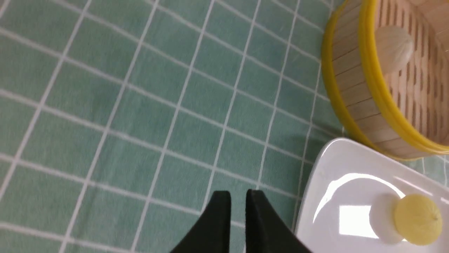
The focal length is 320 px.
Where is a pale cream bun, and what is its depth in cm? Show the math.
Location: (392, 49)
Edges: (392, 25), (398, 71)
Apparent size = sqrt((398 - 392)^2 + (71 - 25)^2) = 46 px
Physical size ≈ 5.1 cm
Depth = focal length * physical size / apparent size = 320 * 5.1 / 46 = 35.5 cm
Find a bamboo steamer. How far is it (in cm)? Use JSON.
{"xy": [368, 70], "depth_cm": 32.1}
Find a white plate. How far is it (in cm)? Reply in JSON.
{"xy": [333, 211], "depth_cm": 32.5}
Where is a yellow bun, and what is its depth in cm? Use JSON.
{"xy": [417, 219], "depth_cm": 34.0}
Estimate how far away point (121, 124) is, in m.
0.254
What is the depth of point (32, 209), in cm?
21.6
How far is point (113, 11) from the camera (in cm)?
26.9
